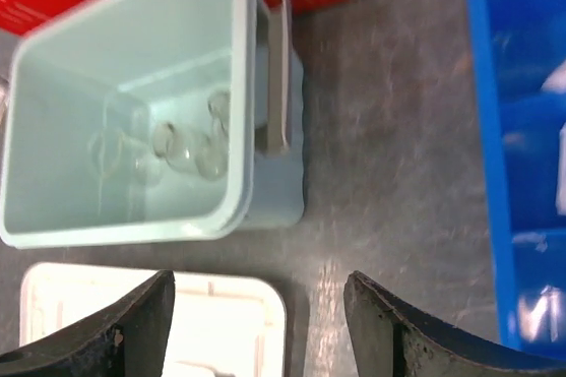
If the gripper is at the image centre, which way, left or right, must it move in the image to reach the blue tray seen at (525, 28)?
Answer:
right
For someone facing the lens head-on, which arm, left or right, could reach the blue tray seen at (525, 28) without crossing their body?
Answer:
left
